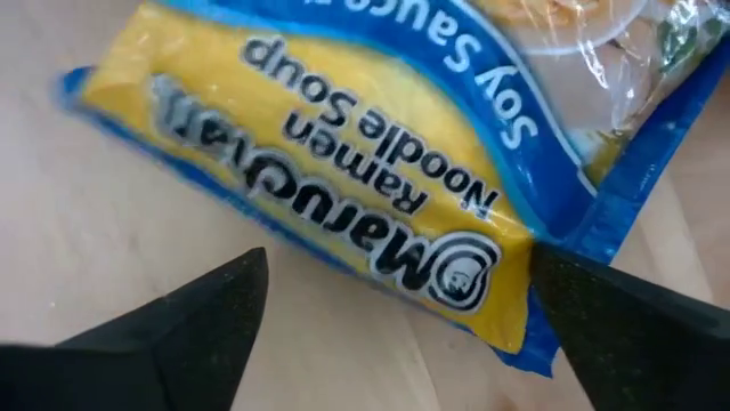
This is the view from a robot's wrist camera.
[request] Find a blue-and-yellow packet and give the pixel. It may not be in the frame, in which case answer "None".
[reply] (x=342, y=194)
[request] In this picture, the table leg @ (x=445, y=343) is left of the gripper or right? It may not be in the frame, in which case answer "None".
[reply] None
